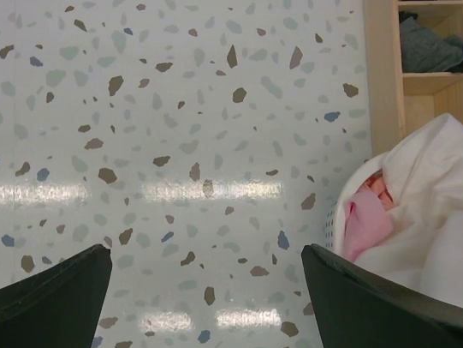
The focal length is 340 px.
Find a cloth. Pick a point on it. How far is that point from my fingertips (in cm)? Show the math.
Where the fingertips would meet: at (204, 251), depth ≈ 14.9 cm
Cloth: at (369, 226), depth ≈ 27.5 cm
Ahead = object depth - fingertip depth = 27.5 - 14.9 = 12.6 cm
Right of the fingertips ≈ 13.4 cm
Down from the fingertips ≈ -0.5 cm
Total distance = sqrt(ahead^2 + right^2 + down^2) = sqrt(12.6^2 + 13.4^2 + (-0.5)^2) = 18.4 cm
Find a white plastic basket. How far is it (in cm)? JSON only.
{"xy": [335, 225], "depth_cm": 29.6}
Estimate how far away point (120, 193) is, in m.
0.372
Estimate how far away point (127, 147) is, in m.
0.374
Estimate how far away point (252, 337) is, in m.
0.375
